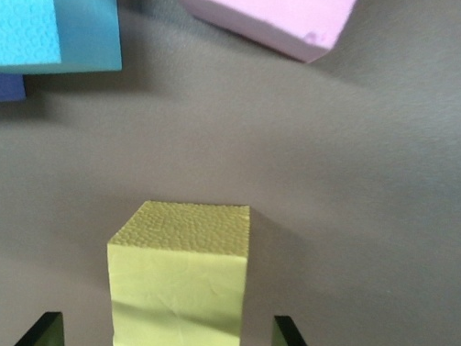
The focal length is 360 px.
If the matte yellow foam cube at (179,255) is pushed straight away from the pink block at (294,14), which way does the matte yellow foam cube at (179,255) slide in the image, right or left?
left
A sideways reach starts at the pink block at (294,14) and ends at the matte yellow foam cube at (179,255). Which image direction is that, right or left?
left
